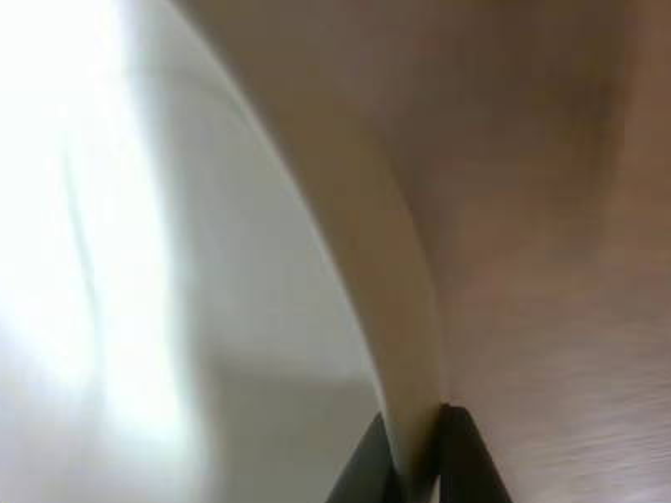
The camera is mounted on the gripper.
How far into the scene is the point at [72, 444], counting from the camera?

It's about 18.9 centimeters away.

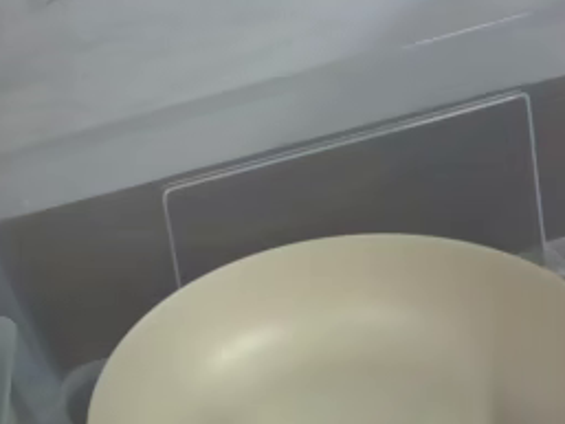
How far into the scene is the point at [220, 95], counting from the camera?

It's about 34.7 centimeters away.

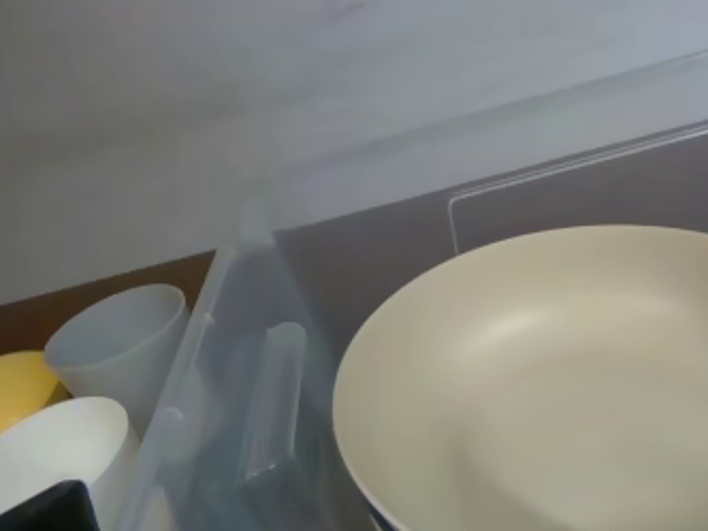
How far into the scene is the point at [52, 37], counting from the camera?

It's about 58.7 centimeters away.

